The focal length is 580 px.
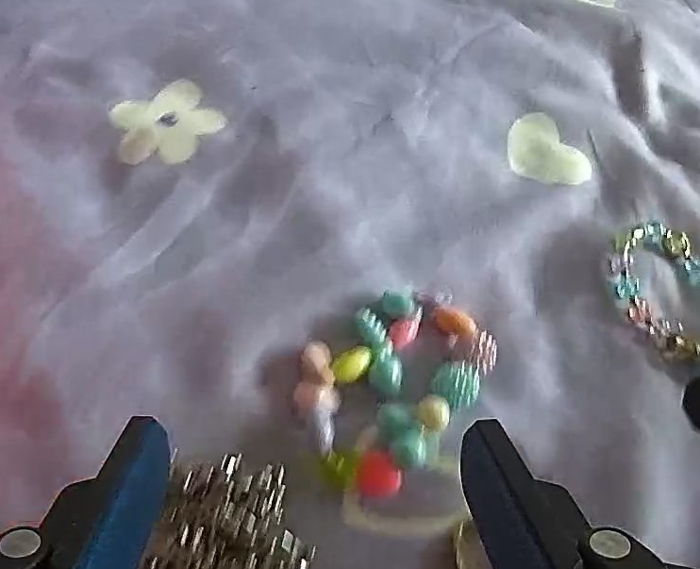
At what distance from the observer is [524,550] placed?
7.8cm

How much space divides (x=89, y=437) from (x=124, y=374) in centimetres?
2.1

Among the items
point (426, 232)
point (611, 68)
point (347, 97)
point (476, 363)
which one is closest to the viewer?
point (476, 363)

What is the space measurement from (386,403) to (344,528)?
0.118ft

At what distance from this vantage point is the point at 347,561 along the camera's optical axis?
5.26 inches

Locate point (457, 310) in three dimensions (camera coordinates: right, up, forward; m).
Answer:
(0.032, -0.008, 0.174)

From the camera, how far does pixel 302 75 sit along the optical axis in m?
0.217

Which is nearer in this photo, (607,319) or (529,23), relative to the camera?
(607,319)

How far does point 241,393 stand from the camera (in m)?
0.156

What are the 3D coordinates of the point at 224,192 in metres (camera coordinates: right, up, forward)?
(-0.041, 0.031, 0.188)

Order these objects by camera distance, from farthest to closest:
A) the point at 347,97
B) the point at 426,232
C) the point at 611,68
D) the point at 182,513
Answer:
1. the point at 611,68
2. the point at 347,97
3. the point at 426,232
4. the point at 182,513

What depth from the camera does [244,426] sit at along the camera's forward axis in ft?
0.495

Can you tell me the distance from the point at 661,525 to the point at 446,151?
0.146m

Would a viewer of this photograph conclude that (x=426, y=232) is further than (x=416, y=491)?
Yes

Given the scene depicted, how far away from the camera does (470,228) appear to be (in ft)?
0.633

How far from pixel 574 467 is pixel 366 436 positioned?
0.198ft

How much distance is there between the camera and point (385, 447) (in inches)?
5.86

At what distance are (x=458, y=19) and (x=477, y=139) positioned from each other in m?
0.075

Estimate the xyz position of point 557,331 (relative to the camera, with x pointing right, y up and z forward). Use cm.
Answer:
(6.6, -1.5, 17.6)

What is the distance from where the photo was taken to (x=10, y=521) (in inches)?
4.99

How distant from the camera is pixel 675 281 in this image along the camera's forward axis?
19.2cm

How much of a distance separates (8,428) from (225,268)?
0.266ft

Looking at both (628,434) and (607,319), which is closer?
(628,434)
